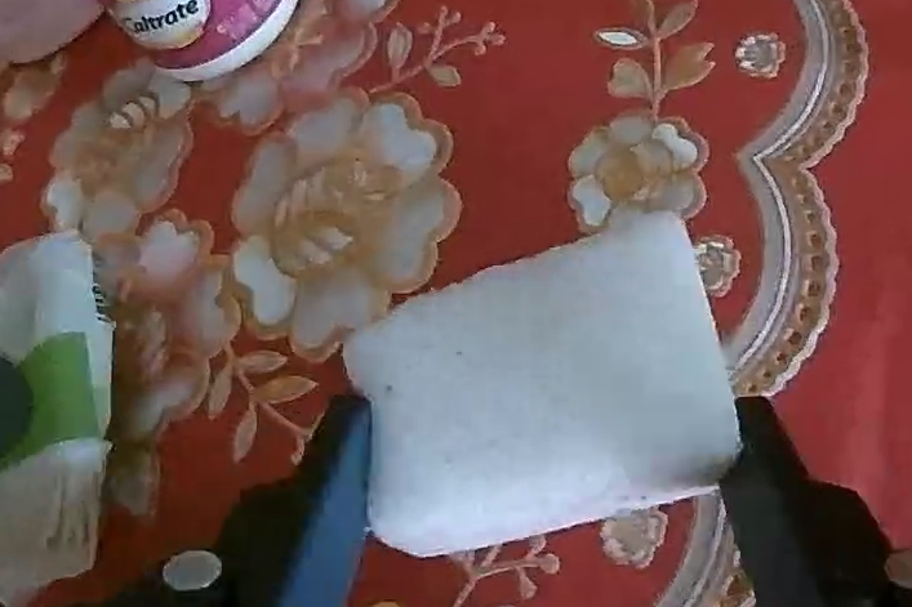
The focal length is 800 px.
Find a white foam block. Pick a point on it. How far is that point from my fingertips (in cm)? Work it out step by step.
Where the fingertips would meet: at (539, 437), depth ~ 12.9 cm
White foam block: at (554, 391), depth ~ 10.8 cm
Forward = object depth - fingertip depth = 10.8 - 12.9 = -2.1 cm
Right of the fingertips ~ 0.2 cm
Down from the fingertips ~ -1.3 cm
Total distance = sqrt(forward**2 + right**2 + down**2) = sqrt((-2.1)**2 + 0.2**2 + (-1.3)**2) = 2.5 cm
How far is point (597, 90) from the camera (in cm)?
16.8
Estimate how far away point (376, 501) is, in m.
0.11
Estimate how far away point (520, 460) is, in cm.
10.4
